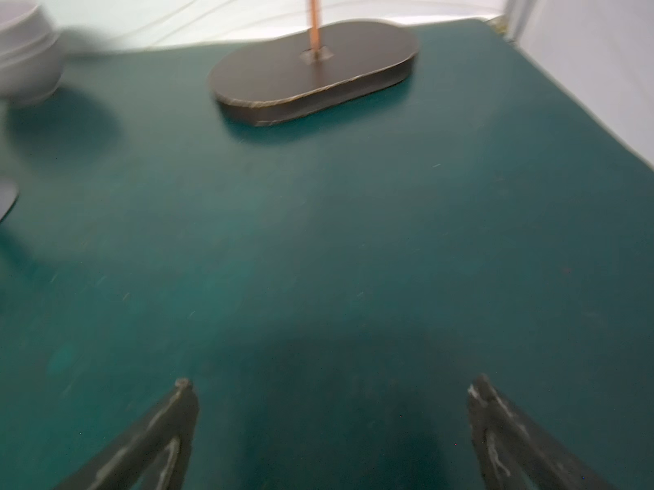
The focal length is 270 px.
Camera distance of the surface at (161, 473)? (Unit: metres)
~0.083m

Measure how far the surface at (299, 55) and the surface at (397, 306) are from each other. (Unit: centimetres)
~26.5cm

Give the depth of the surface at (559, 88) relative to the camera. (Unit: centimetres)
~27.0cm

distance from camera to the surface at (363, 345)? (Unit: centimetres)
~14.6cm

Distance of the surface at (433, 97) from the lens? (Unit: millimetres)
~270mm

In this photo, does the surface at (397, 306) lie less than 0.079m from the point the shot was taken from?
nope

